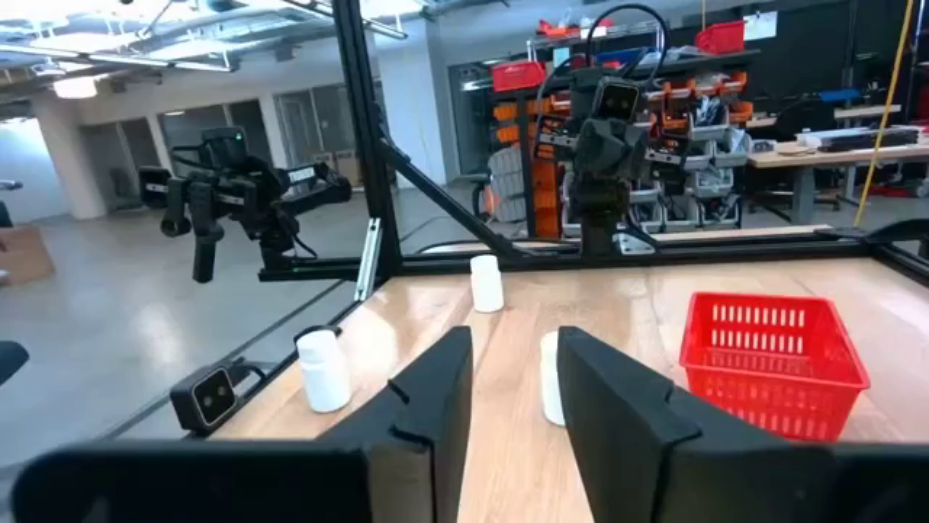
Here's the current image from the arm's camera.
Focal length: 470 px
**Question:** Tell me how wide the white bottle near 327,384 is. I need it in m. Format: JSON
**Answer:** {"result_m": 0.04}

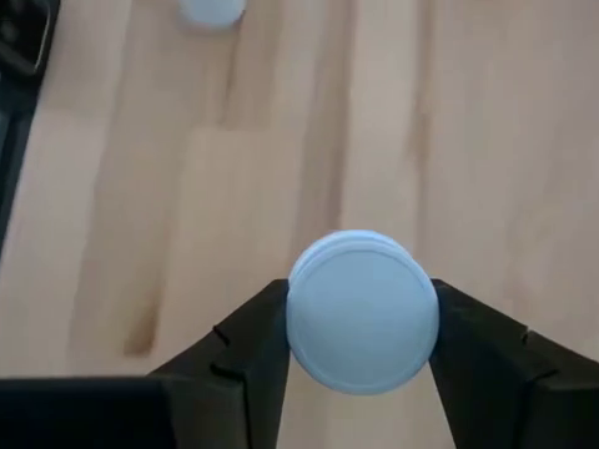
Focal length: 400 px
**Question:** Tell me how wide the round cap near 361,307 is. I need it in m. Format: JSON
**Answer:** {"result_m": 0.03}

